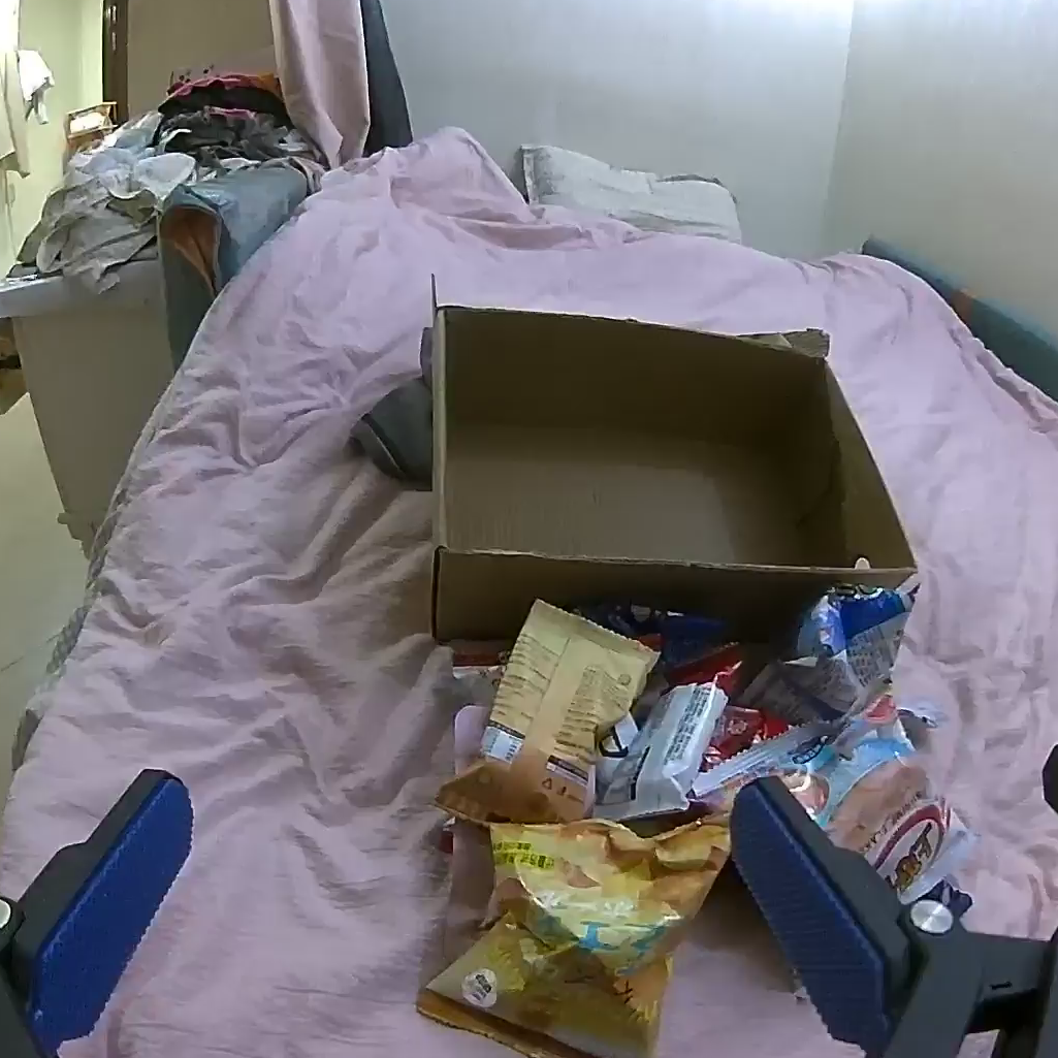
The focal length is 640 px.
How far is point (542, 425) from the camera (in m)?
0.46
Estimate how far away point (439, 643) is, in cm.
35.7
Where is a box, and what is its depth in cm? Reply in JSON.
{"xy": [607, 458], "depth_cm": 44.7}
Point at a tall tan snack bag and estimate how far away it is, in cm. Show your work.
Location: (572, 677)
Edge pixels: (493, 704), (596, 752)
Size in pixels = sqrt((596 - 493)^2 + (752 - 704)^2) = 114 px
Physical size ≈ 4.5 cm
Distance from the camera = focal length * physical size / size in pixels = 640 * 4.5 / 114 = 25.3 cm
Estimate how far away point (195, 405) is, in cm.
47.0
